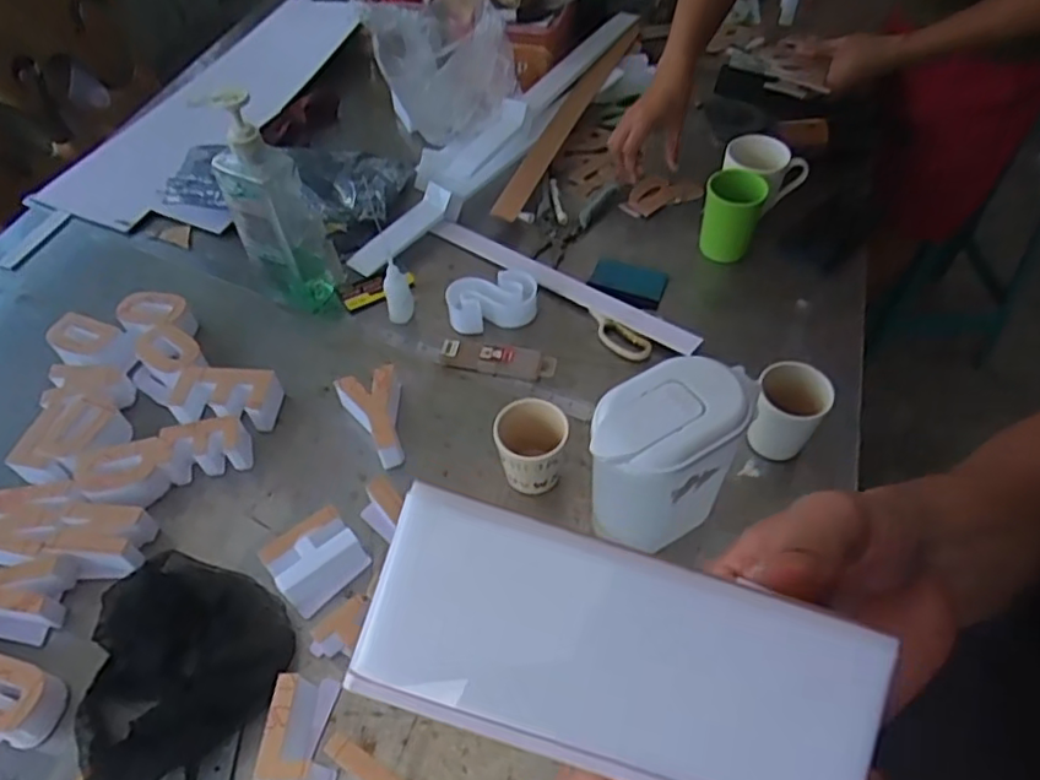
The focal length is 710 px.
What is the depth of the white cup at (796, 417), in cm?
75.2
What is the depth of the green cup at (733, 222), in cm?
94.1
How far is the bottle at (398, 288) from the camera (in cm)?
89.7
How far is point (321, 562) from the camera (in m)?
0.675
